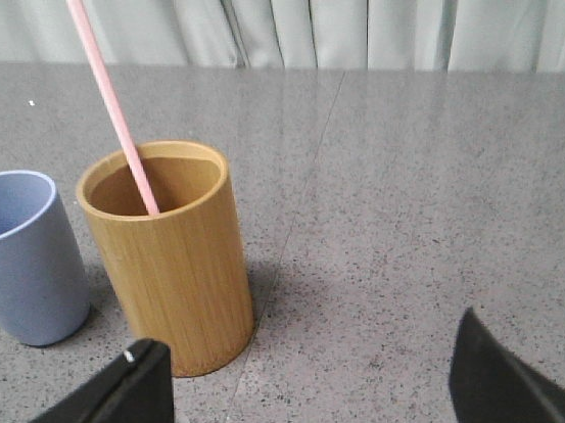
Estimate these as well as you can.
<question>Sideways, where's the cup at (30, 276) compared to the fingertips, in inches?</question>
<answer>Left by 6.6 in.</answer>
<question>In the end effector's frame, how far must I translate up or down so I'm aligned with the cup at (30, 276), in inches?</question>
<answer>Down by 2.5 in.</answer>
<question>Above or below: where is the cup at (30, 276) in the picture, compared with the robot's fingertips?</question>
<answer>Above.</answer>
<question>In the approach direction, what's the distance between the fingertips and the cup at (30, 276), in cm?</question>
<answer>18.2 cm.</answer>
